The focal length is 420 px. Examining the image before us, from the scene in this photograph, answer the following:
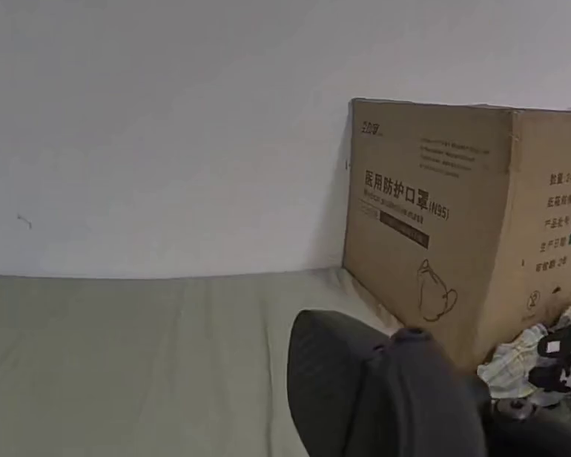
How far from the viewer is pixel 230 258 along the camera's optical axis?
119.5 centimetres

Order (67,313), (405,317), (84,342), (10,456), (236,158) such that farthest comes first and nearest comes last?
(236,158)
(405,317)
(67,313)
(84,342)
(10,456)

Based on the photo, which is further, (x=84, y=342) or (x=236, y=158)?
(x=236, y=158)

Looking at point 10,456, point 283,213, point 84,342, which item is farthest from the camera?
point 283,213

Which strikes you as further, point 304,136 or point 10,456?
point 304,136

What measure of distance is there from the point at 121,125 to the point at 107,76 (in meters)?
0.13

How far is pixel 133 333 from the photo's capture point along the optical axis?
0.85 m

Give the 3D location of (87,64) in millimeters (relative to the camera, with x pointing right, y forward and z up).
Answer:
(-483, 907, 406)

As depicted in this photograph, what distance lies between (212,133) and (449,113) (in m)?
0.59

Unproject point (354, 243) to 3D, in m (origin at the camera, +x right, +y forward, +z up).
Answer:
(0.201, 1.249, -0.047)

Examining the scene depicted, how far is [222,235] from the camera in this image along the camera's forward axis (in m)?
1.17

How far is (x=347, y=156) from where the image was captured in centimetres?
122.4

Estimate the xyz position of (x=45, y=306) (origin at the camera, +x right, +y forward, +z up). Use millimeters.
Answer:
(-551, 887, -210)

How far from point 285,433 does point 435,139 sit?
618 millimetres

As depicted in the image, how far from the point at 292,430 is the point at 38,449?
1.245ft

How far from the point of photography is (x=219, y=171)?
3.633 ft

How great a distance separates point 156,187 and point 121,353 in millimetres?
465

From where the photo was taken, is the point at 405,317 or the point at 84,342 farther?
the point at 405,317

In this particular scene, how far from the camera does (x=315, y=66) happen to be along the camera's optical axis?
110.9cm

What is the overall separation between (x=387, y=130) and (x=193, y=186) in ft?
1.71

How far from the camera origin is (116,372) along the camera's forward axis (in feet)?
2.33

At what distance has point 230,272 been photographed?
3.966 ft

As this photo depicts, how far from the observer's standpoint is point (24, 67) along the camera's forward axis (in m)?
0.85
